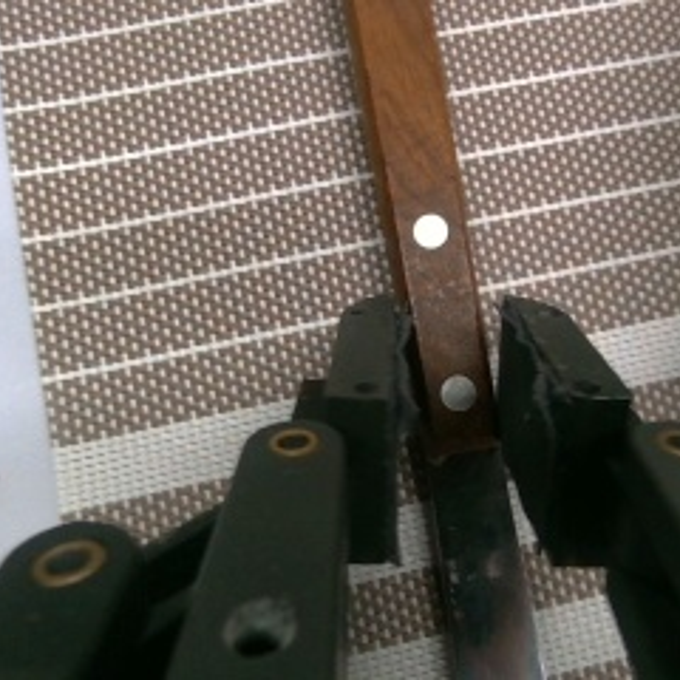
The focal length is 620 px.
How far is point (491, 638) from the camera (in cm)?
9.2
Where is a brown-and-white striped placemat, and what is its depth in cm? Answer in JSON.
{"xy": [633, 106], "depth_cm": 12.0}
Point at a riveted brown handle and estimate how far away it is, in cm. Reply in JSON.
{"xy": [395, 49], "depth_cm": 9.7}
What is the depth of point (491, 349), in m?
0.102
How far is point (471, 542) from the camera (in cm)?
9.3
